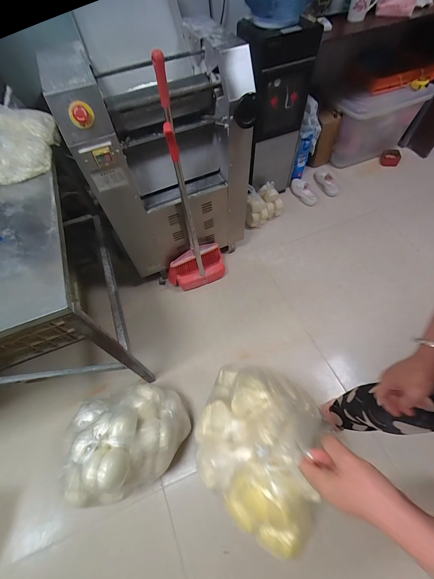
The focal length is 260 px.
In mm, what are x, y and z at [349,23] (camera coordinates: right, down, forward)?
(544, -1089, 1052)

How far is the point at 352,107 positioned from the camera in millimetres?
1449

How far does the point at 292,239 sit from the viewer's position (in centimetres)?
147.6

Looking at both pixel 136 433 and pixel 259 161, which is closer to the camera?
pixel 136 433

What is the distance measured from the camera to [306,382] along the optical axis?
1.091 meters

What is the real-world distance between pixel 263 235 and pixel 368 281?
0.604m

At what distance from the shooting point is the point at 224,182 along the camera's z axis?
3.376 ft

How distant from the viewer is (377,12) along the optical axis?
107.7cm

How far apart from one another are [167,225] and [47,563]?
1291 millimetres

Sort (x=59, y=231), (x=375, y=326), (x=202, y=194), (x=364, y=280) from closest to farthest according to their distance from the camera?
(x=59, y=231), (x=202, y=194), (x=375, y=326), (x=364, y=280)

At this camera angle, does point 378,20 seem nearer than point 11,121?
No

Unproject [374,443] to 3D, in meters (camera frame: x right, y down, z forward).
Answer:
(0.615, 0.604, 1.005)

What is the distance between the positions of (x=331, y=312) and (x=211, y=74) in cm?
106.9

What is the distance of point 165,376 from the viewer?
43.91 inches

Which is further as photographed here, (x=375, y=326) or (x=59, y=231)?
(x=375, y=326)

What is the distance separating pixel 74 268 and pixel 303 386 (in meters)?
1.241

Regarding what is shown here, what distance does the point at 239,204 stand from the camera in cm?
117.8

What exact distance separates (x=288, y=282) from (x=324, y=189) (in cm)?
69.0

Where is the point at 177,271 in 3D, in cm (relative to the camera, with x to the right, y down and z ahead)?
(-19.2, -9.0, 125.0)

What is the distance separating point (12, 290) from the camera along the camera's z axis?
0.529 metres

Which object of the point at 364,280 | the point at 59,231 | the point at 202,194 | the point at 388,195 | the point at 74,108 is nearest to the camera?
the point at 59,231

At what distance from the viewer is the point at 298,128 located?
1.323 meters

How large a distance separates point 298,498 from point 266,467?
6.7cm
